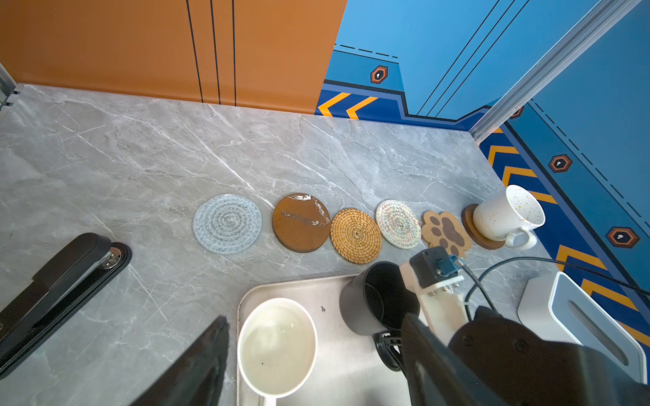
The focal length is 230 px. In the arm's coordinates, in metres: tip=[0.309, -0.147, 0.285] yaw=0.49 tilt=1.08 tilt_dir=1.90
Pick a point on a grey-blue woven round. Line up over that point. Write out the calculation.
Grey-blue woven round: pixel (226, 224)
Where the gripper would land: (258, 354)
Offset right in the image ≈ -0.074 m
Offset up in the image ≈ 0.171 m
Image right, in the arm's axes = (cos(yaw), sin(yaw)) = (cos(0.49), sin(0.49)) = (0.882, 0.471)
Image up, in the arm's axes = (-sin(yaw), cos(yaw)) = (-0.471, 0.882)
Move = offset right × image right + offset up × image up = -0.074 × (0.882, 0.471) + 0.171 × (-0.471, 0.882) = (-0.146, 0.116) m
Goal = tip + move = (0.309, -0.147) + (-0.146, 0.116) = (0.163, -0.031) m
Distance to move = √((-0.146)² + 0.116²) = 0.186 m
Lined up before the move (within 0.02 m)? 0.186 ≥ 0.02, so no
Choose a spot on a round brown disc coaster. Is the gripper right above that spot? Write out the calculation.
Round brown disc coaster: pixel (301, 216)
Where the gripper would land: (258, 354)
Offset right in the image ≈ 0.050 m
Offset up in the image ≈ 0.201 m
Image right, in the arm's axes = (cos(yaw), sin(yaw)) = (cos(0.49), sin(0.49)) = (0.882, 0.471)
Image up, in the arm's axes = (-sin(yaw), cos(yaw)) = (-0.471, 0.882)
Move = offset right × image right + offset up × image up = 0.050 × (0.882, 0.471) + 0.201 × (-0.471, 0.882) = (-0.051, 0.201) m
Goal = tip + move = (0.309, -0.147) + (-0.051, 0.201) = (0.258, 0.054) m
Distance to move = √((-0.051)² + 0.201²) = 0.207 m
Lined up (within 0.02 m)? 0.207 ≥ 0.02, so no
